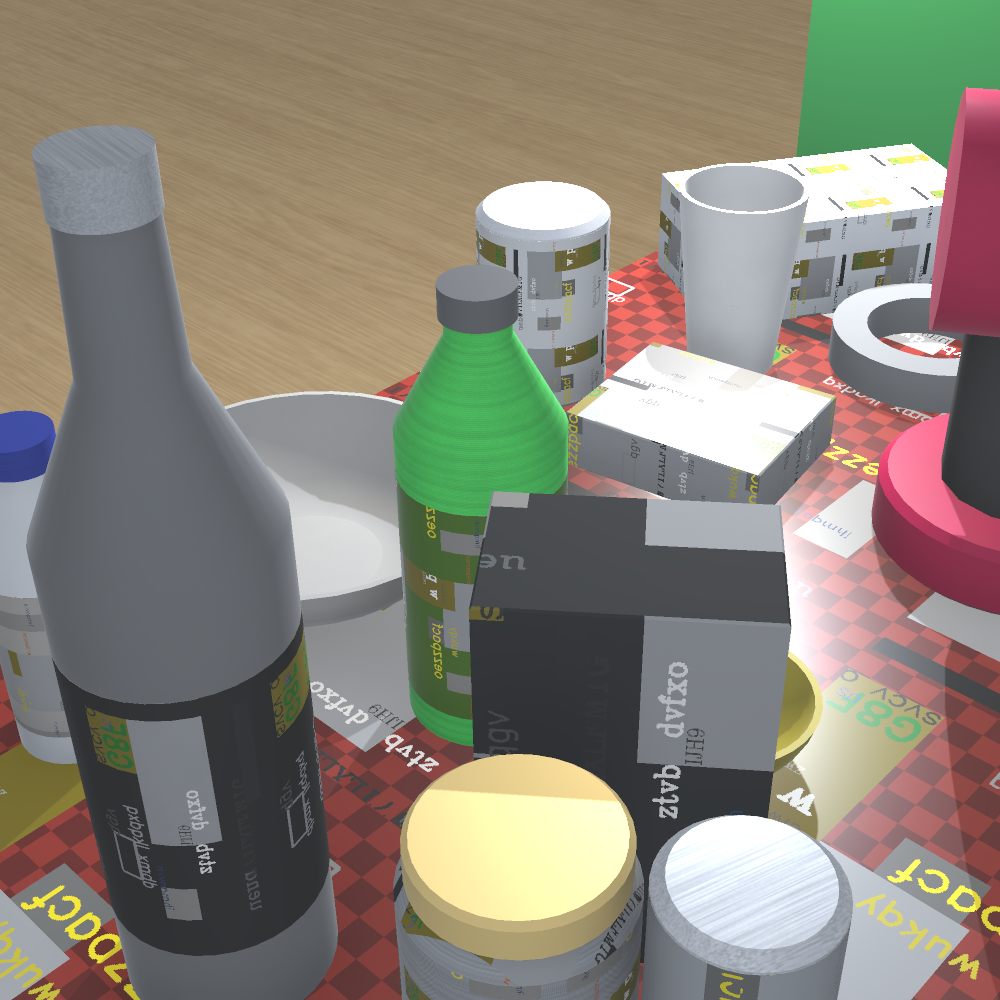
The depth of the jar at (518, 886) is 391 millimeters.
From point (291, 295) to point (604, 918) it is 2437 millimeters.
The straight-line distance between the jar at (518, 886) and the bottle at (453, 471) is 192 millimeters.
